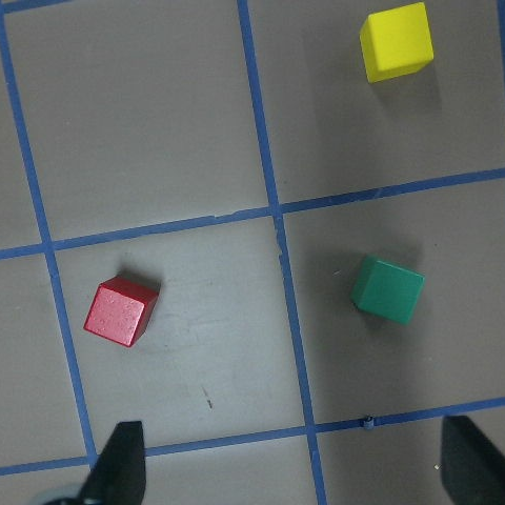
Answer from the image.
What is the remaining forward travel for the fingers to reach the yellow block near (397, 44)?
[A] 11.5 inches
[B] 5.7 inches
Answer: A
What is the remaining forward travel for the fingers to reach the green block near (387, 288)?
[A] 6.4 inches
[B] 11.5 inches
Answer: B
Robot, how far up or down in your own frame do you need to shift to line up with the yellow block near (397, 44)?
[A] 8.2 inches down
[B] 8.2 inches up
Answer: B
